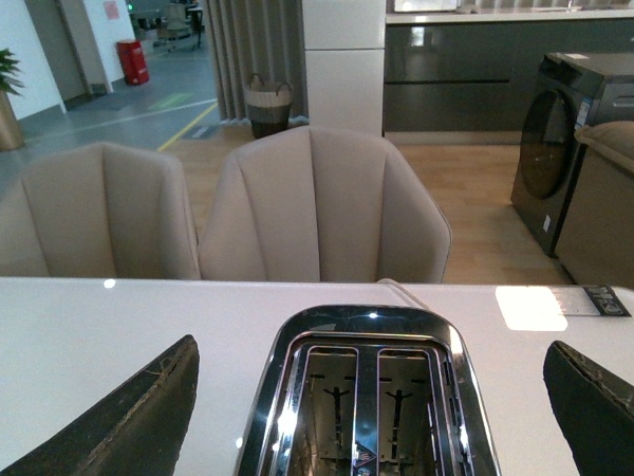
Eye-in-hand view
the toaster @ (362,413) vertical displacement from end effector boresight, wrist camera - Down 15.0 centimetres
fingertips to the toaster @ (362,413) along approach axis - 10.8 centimetres
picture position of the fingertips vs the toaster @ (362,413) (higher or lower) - Higher
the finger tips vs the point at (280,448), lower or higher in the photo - Higher
